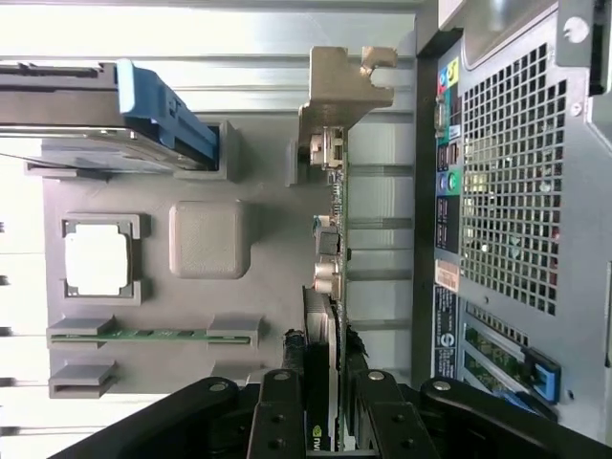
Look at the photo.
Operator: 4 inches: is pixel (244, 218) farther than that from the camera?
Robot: yes
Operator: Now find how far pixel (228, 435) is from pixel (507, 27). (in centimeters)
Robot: roughly 20.9 centimeters
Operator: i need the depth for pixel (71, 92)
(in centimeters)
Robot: roughly 12.3 centimeters
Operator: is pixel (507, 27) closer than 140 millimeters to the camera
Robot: no
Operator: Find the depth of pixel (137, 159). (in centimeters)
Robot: roughly 19.3 centimeters
